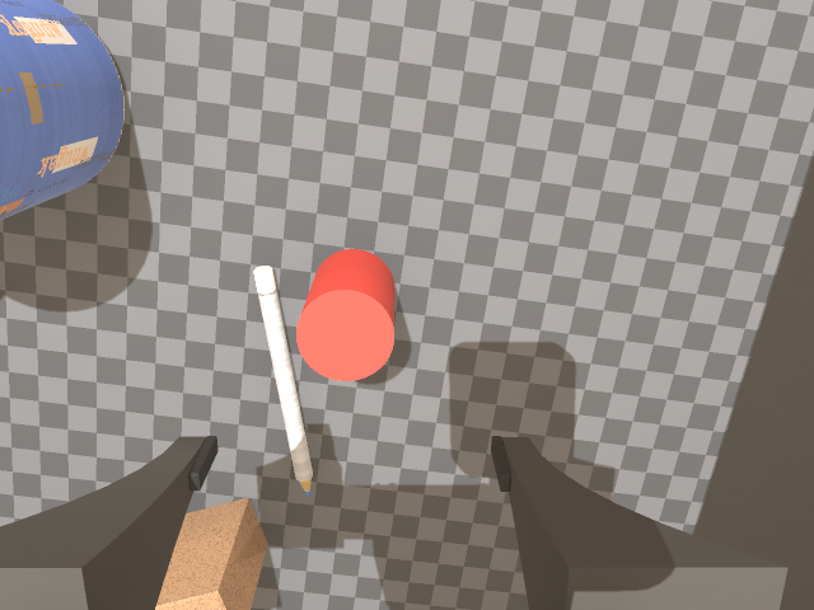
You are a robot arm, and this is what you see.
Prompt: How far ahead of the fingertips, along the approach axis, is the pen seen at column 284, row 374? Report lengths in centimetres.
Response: 12.5 centimetres in the pointing direction.

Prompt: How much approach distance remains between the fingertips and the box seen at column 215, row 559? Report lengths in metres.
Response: Still 0.091 metres.

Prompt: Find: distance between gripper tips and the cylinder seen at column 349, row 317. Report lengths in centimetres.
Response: The cylinder seen at column 349, row 317 is 7.9 centimetres away.

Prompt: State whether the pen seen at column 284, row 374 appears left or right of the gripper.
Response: Left, no doubt.

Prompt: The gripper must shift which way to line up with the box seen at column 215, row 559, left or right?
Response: From what I can see, left.

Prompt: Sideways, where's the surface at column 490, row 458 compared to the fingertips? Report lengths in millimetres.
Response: It's 52 millimetres to the right.

